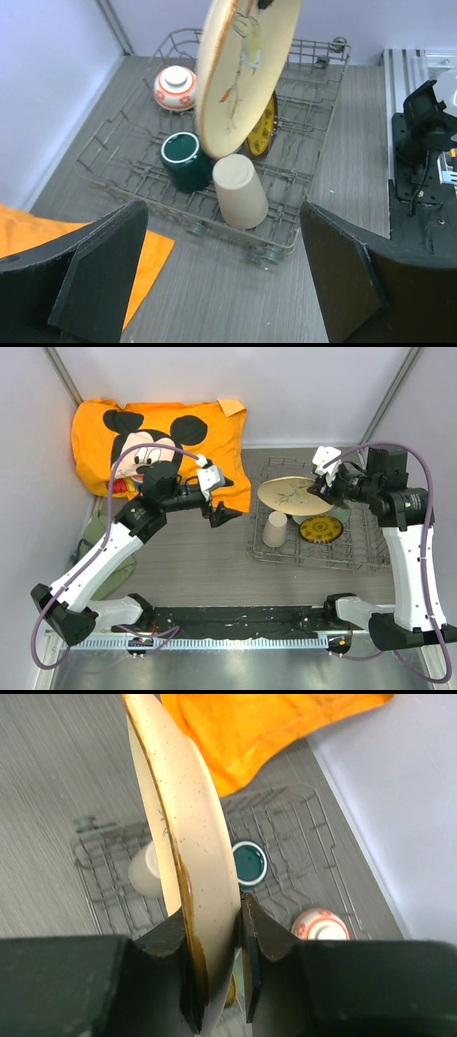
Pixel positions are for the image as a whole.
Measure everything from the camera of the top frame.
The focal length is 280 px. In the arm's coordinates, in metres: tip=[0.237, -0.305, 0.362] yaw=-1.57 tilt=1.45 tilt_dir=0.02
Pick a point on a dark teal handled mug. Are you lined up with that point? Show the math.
Dark teal handled mug: pixel (182, 153)
Going straight down, the gripper lands at: (262, 302)
Error right in the picture ~ -0.117 m
Error up in the picture ~ 0.228 m
Picture right, in the arm's axes = (cos(yaw), sin(yaw)) = (cos(-1.57), sin(-1.57)) = (0.001, -1.000)
Picture up, in the arm's axes = (-sin(yaw), cos(yaw)) = (1.000, 0.001)
Move = error right * picture right + error up * picture up = -0.117 * (0.001, -1.000) + 0.228 * (1.000, 0.001) = (0.228, 0.117) m
Goal = tip + move = (0.237, -0.305) + (0.228, 0.117) = (0.465, -0.188) m
Distance to move = sqrt(0.228**2 + 0.117**2) = 0.256 m
Lined up (within 0.02 m)? 0.256 >= 0.02, so no
